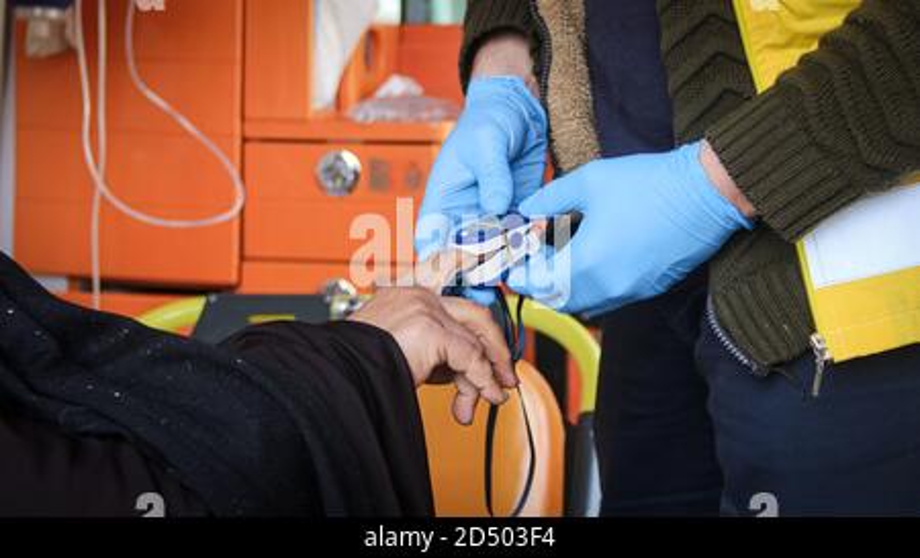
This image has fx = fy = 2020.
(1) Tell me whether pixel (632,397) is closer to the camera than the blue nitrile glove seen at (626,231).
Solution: no
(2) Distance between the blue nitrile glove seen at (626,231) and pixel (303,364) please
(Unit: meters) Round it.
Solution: 0.28 m
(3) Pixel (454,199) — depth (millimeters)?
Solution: 1433 mm
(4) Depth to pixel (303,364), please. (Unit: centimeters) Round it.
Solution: 111 cm
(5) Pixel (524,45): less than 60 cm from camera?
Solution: no
